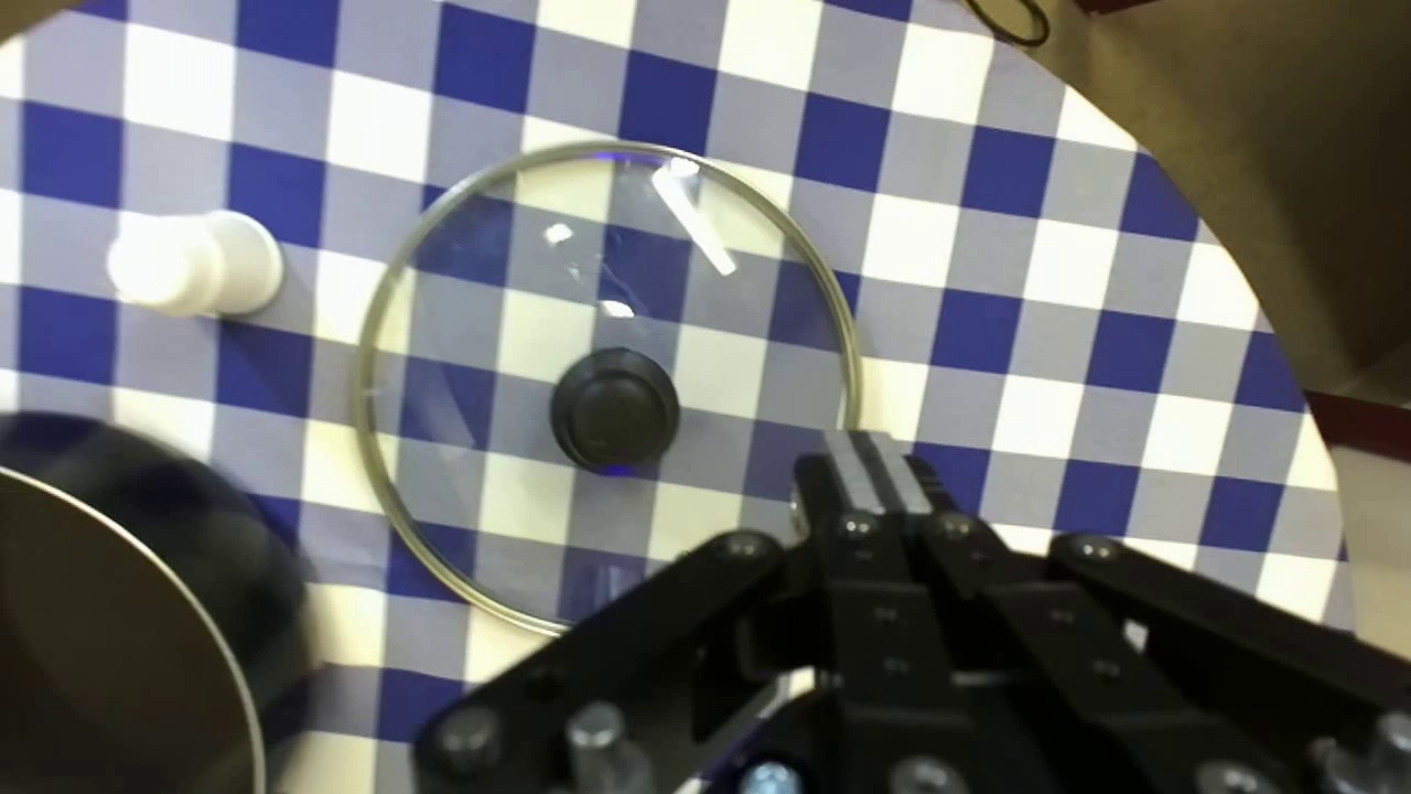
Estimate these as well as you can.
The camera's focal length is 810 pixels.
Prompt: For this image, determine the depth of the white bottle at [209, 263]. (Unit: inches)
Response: 13.1 inches

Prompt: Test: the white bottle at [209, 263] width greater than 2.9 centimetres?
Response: Yes

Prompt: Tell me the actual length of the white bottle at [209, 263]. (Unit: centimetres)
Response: 7.4 centimetres

